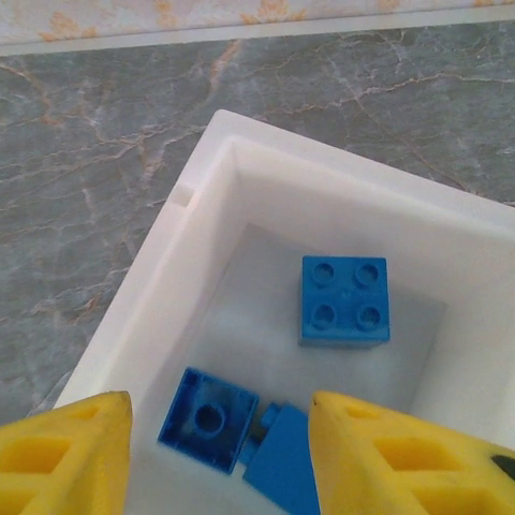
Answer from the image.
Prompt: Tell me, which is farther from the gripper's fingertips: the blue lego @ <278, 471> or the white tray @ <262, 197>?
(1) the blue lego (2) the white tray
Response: (2) the white tray

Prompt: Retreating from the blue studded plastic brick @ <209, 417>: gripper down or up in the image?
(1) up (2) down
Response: (1) up

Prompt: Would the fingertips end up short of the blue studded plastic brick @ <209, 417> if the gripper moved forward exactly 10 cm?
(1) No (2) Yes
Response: (1) No

